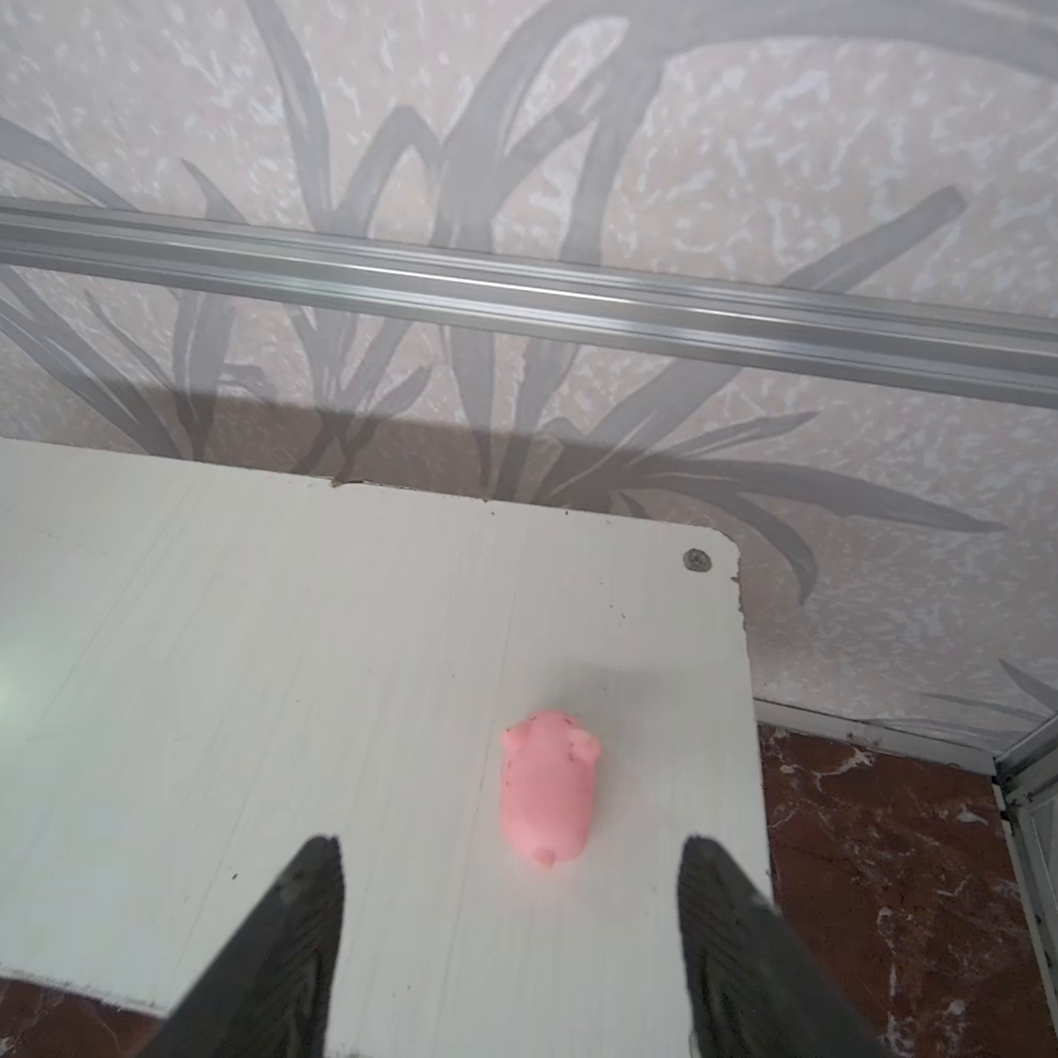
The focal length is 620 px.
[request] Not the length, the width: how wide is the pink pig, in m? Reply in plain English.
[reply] Width-wise, the pink pig comes in at 0.029 metres.
